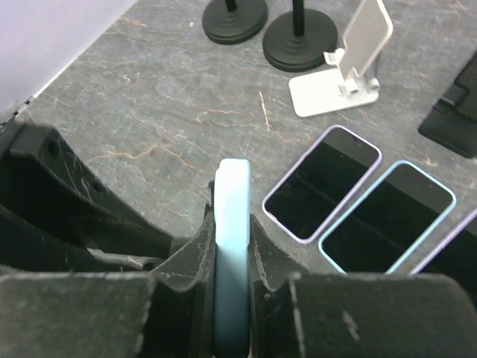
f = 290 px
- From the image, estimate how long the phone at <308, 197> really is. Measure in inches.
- close to 5.9 inches
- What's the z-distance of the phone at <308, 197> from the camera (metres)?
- That's 0.350 metres.
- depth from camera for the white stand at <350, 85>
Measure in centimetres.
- I'd say 35.4 centimetres.
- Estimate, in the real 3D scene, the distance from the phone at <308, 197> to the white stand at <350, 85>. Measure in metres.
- Looks like 0.146 metres.
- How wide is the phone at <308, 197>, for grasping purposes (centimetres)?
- Probably around 7.7 centimetres.
